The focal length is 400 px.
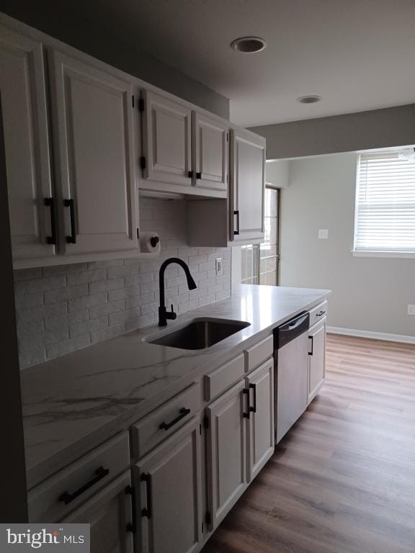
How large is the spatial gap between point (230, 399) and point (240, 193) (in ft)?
4.50

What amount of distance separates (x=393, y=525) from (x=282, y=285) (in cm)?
393

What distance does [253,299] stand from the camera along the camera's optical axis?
3.13 m

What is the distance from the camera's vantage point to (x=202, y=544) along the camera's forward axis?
174 centimetres

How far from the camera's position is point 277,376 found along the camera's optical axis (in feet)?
8.14

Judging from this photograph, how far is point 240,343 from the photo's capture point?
199 cm

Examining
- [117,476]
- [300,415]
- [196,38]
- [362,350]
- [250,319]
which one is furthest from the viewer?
[362,350]

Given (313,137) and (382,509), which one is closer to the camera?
(382,509)

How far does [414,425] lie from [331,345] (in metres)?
1.92

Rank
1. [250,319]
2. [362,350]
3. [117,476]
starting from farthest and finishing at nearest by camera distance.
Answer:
[362,350]
[250,319]
[117,476]

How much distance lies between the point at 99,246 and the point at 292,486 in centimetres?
179

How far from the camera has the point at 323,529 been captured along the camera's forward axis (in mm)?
1972

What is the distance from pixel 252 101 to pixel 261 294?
1560 millimetres

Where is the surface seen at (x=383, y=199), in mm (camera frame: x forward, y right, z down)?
(4965, 2211, -972)

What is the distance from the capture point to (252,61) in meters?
2.37

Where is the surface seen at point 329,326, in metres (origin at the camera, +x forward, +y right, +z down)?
(5.42, 1.67, 0.69)

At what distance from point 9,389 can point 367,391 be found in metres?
3.58

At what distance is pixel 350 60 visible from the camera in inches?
93.3

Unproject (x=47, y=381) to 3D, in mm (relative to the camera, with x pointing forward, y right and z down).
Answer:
(1496, -604, 397)

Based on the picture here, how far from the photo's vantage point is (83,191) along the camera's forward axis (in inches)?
58.7

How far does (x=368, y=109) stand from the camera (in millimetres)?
3361

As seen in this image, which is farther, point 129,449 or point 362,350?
point 362,350

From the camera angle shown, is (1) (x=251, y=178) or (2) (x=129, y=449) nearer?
(2) (x=129, y=449)
